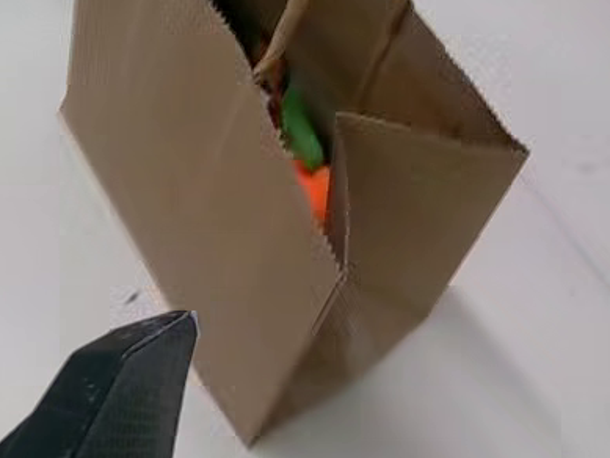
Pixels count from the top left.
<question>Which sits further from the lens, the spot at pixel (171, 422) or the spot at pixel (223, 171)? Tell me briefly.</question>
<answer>Looks like the spot at pixel (223, 171).</answer>
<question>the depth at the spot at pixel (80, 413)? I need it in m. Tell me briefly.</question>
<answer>Depth: 0.066 m.</answer>
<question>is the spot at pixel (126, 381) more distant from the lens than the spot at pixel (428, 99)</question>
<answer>No.</answer>
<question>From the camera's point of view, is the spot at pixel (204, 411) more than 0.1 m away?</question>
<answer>Yes.</answer>
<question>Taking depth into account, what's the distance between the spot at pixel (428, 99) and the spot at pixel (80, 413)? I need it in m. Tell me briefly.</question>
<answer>approx 0.178 m</answer>
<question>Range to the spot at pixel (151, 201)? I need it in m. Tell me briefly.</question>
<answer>Close to 0.270 m.</answer>
